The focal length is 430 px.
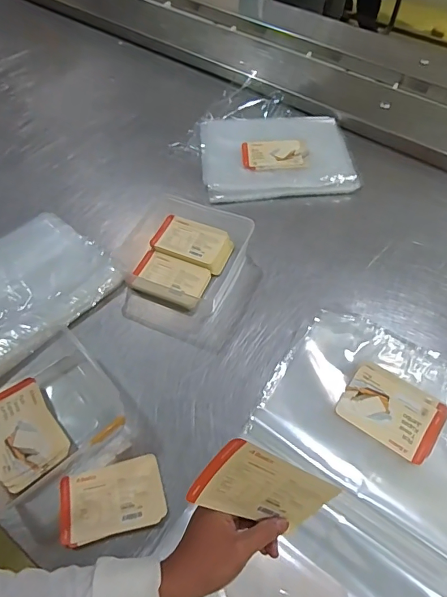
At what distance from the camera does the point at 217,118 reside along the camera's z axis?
41.07 inches

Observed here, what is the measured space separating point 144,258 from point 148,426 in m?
0.305

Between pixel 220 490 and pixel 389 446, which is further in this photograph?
pixel 389 446

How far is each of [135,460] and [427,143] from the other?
92.5 centimetres

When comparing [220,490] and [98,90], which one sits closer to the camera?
[220,490]

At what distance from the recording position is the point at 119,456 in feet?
1.990

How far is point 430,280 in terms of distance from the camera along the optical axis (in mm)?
785

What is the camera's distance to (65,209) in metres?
0.912

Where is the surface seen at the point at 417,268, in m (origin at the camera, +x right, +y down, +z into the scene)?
(0.364, -0.057, 0.803)

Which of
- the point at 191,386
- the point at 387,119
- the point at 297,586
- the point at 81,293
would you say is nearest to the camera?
the point at 297,586

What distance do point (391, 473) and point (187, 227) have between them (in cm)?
53.1

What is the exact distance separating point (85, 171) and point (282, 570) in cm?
84.4

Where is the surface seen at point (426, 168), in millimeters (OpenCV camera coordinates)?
(458, -293, 967)

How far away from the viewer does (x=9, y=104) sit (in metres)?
1.083

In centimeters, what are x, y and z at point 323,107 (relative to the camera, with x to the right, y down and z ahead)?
(24.6, -46.7, 105.0)

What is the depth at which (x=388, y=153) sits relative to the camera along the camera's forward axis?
0.986 meters

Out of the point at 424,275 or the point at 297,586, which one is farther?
the point at 424,275

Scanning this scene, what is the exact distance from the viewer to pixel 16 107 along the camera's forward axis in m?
1.081

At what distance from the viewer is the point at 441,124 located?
1008 mm

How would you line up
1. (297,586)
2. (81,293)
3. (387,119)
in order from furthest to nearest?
(387,119), (81,293), (297,586)

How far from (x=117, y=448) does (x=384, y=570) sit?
14.83 inches

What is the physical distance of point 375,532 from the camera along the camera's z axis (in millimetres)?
544

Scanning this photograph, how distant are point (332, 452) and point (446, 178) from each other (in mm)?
692
